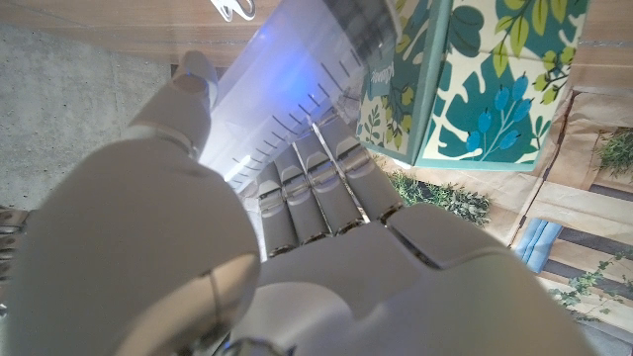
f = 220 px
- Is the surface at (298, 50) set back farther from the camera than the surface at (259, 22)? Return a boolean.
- false
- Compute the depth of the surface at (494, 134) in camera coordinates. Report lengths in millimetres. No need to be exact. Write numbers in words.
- one hundred sixty millimetres
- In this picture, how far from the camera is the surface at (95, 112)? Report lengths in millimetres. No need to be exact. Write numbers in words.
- six hundred forty-two millimetres
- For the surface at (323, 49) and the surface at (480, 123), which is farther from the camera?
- the surface at (480, 123)
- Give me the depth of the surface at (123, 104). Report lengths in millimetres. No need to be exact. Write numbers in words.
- seven hundred one millimetres
